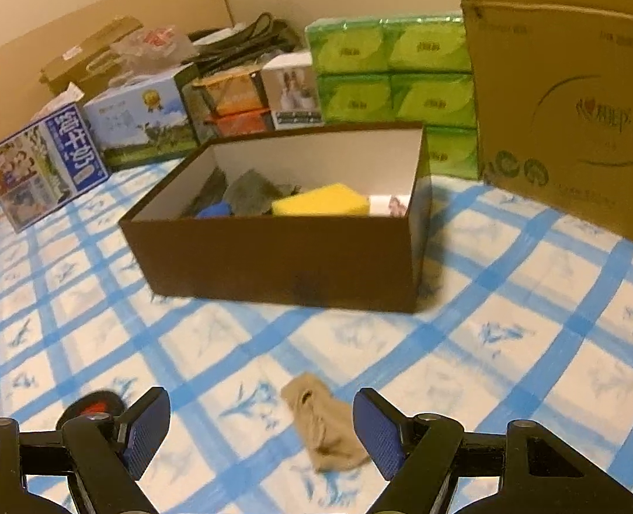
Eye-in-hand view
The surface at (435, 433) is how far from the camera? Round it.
9 cm
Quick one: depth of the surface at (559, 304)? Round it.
40 cm
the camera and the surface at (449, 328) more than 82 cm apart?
No
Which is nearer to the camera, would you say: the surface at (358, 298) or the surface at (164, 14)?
The surface at (358, 298)
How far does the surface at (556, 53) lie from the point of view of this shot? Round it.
41 cm
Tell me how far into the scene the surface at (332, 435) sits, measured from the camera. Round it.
32 cm
